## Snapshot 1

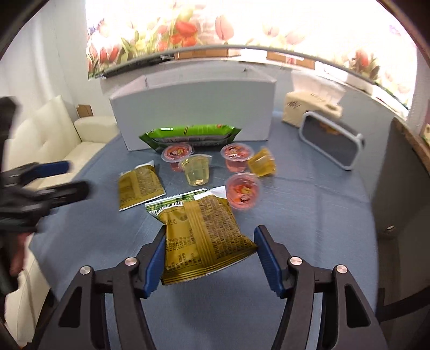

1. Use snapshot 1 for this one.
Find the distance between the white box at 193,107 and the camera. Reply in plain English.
That's 249 mm.
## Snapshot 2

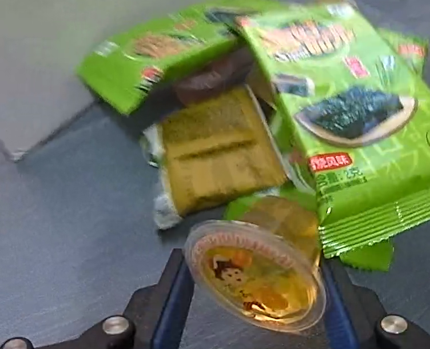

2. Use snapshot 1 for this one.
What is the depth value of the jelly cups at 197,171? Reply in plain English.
Maybe 219 mm.
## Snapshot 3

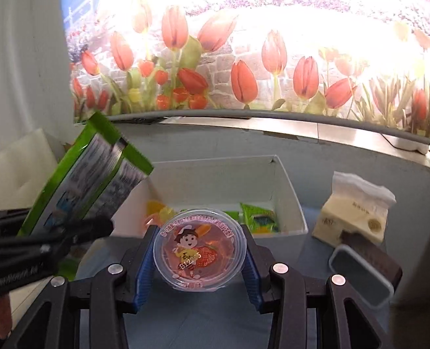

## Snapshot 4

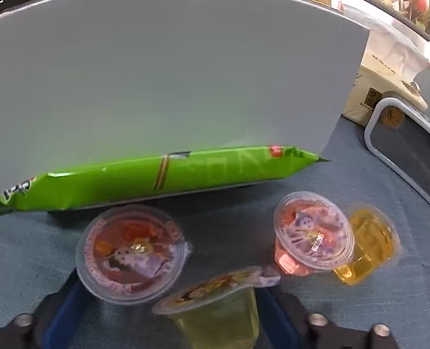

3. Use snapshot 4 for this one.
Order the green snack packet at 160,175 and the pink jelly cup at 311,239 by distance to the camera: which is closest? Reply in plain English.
Going with the green snack packet.
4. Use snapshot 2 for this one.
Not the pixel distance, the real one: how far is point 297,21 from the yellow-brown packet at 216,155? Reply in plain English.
Estimated: 84 mm.
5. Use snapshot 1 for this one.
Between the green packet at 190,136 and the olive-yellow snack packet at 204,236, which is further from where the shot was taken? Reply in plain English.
It's the green packet.
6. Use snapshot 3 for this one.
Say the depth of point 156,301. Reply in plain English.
About 265 mm.
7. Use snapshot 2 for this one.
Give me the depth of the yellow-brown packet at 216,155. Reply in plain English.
The yellow-brown packet at 216,155 sits about 182 mm away.
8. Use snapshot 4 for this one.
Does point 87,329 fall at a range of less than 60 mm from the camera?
No.
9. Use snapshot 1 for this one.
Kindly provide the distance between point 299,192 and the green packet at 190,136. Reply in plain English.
My estimate is 177 mm.
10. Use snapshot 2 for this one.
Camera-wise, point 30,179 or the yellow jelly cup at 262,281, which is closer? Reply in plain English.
The yellow jelly cup at 262,281, it seems.
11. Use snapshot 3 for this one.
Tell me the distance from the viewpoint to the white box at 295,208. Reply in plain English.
Close to 278 mm.
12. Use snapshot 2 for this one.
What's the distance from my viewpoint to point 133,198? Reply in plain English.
193 mm or so.
